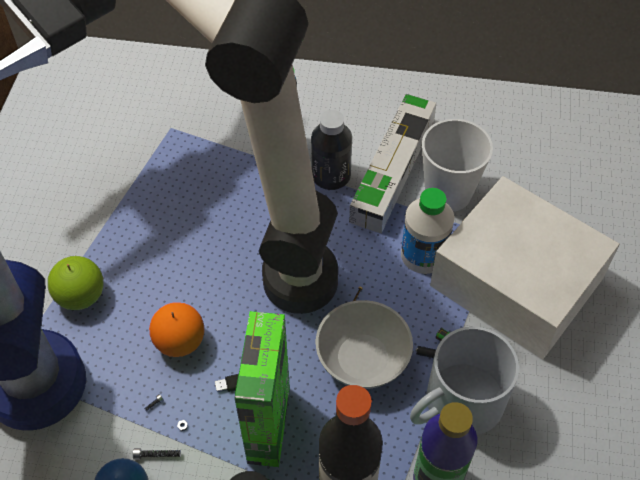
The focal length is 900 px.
Q: Pick the farther one: the bottle at (447, 445) or the plug at (227, 383).
A: plug
Q: depth check: the box at (522, 265) beyond pixel (342, 444)?
A: Yes.
Q: How far away from the viewer does pixel (408, 406) sit in inches?
A: 40.0
Q: What distance separates pixel (166, 236) from the camera in inches?
A: 45.1
Q: Pixel (481, 235): less than 26 inches from camera?
A: No.
